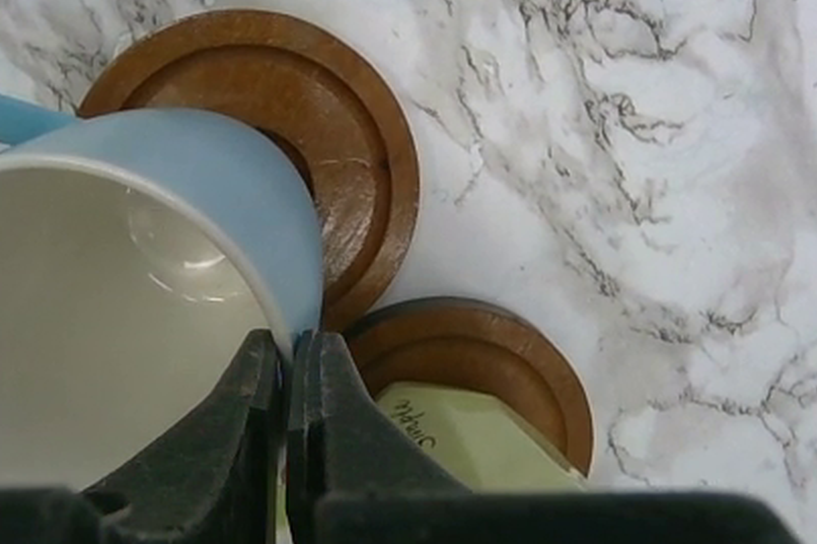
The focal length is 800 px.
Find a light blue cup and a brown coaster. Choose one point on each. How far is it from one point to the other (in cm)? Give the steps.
Light blue cup: at (63, 291), depth ≈ 19.2 cm
Brown coaster: at (270, 70), depth ≈ 23.8 cm
Gap in the image plane ≈ 7.8 cm
Depth gap = 23.8 - 19.2 = 4.6 cm
Straight-line distance = sqrt(gap in the image plane^2 + depth gap^2) = sqrt(7.8^2 + 4.6^2) = 9.1 cm
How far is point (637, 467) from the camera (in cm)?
29.8
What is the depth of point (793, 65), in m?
0.268
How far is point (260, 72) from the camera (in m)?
0.238
